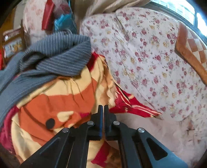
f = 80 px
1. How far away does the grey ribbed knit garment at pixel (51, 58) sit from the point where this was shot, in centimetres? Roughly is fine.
17 centimetres
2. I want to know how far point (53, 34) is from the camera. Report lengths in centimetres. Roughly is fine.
16 centimetres
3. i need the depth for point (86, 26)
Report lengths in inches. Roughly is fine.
16 inches
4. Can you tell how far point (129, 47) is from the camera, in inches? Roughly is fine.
13 inches
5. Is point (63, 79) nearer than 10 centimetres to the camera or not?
no
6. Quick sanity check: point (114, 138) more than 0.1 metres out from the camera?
no
